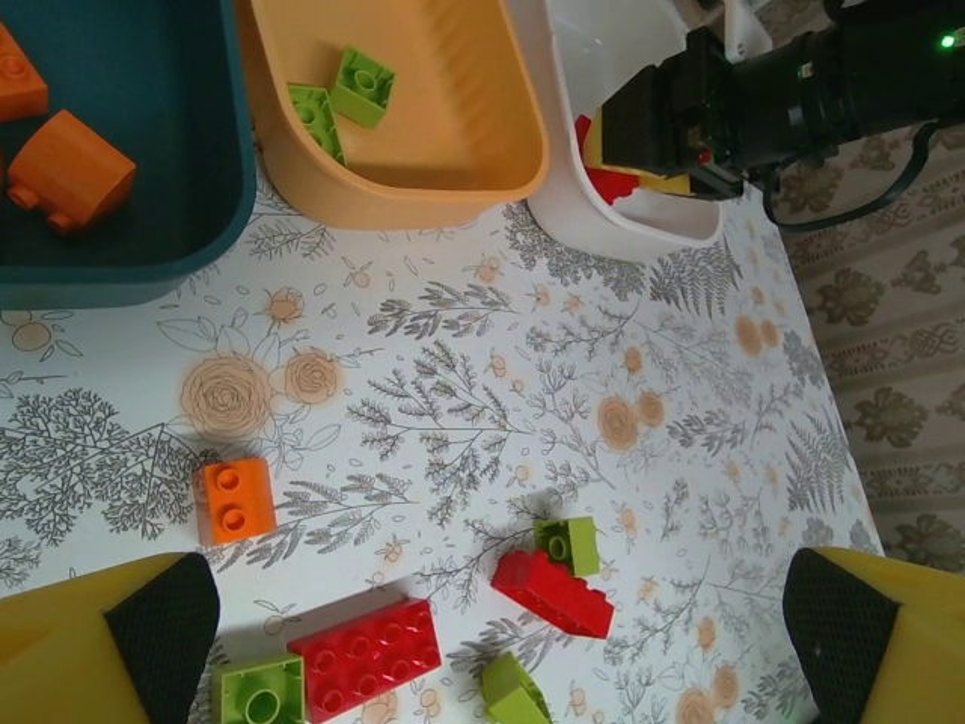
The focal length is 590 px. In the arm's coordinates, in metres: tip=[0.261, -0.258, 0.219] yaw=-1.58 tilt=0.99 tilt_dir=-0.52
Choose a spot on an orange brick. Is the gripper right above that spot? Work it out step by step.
Orange brick: pixel (27, 79)
Where the gripper would land: (214, 583)
Error right in the image ≈ -0.105 m
Error up in the image ≈ 0.192 m
Image right, in the arm's axes = (cos(yaw), sin(yaw)) = (cos(-1.58), sin(-1.58)) = (-0.009, -1.000)
Image up, in the arm's axes = (-sin(yaw), cos(yaw)) = (1.000, -0.009)
Move = error right · image right + error up · image up = -0.105 · (-0.009, -1.000) + 0.192 · (1.000, -0.009) = (0.193, 0.103) m
New position = tip + move = (0.261, -0.258) + (0.193, 0.103) = (0.454, -0.155) m
Length of the move = √(0.193² + 0.103²) = 0.219 m
Lined up (within 0.02 m)? 0.219 ≥ 0.02, so no
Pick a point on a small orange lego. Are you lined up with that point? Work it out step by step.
Small orange lego: pixel (68, 172)
Where the gripper would land: (214, 583)
Error right in the image ≈ -0.084 m
Error up in the image ≈ 0.153 m
Image right, in the arm's axes = (cos(yaw), sin(yaw)) = (cos(-1.58), sin(-1.58)) = (-0.009, -1.000)
Image up, in the arm's axes = (-sin(yaw), cos(yaw)) = (1.000, -0.009)
Move = error right · image right + error up · image up = -0.084 · (-0.009, -1.000) + 0.153 · (1.000, -0.009) = (0.154, 0.083) m
New position = tip + move = (0.261, -0.258) + (0.154, 0.083) = (0.415, -0.175) m
Length of the move = √(0.154² + 0.083²) = 0.175 m
Lined up (within 0.02 m)? 0.175 ≥ 0.02, so no
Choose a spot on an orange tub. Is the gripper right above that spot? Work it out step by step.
Orange tub: pixel (457, 147)
Where the gripper would land: (214, 583)
Error right in the image ≈ 0.110 m
Error up in the image ≈ 0.271 m
Image right, in the arm's axes = (cos(yaw), sin(yaw)) = (cos(-1.58), sin(-1.58)) = (-0.009, -1.000)
Image up, in the arm's axes = (-sin(yaw), cos(yaw)) = (1.000, -0.009)
Move = error right · image right + error up · image up = 0.110 · (-0.009, -1.000) + 0.271 · (1.000, -0.009) = (0.270, -0.112) m
New position = tip + move = (0.261, -0.258) + (0.270, -0.112) = (0.531, -0.370) m
Length of the move = √(0.270² + (-0.112)²) = 0.292 m
Lined up (within 0.02 m)? 0.292 ≥ 0.02, so no
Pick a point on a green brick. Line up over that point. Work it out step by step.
Green brick: pixel (567, 542)
Where the gripper would land: (214, 583)
Error right in the image ≈ 0.177 m
Error up in the image ≈ 0.021 m
Image right, in the arm's axes = (cos(yaw), sin(yaw)) = (cos(-1.58), sin(-1.58)) = (-0.009, -1.000)
Image up, in the arm's axes = (-sin(yaw), cos(yaw)) = (1.000, -0.009)
Move = error right · image right + error up · image up = 0.177 · (-0.009, -1.000) + 0.021 · (1.000, -0.009) = (0.019, -0.177) m
New position = tip + move = (0.261, -0.258) + (0.019, -0.177) = (0.280, -0.435) m
Length of the move = √(0.019² + (-0.177)²) = 0.178 m
Lined up before the move (within 0.02 m)? 0.178 ≥ 0.02, so no
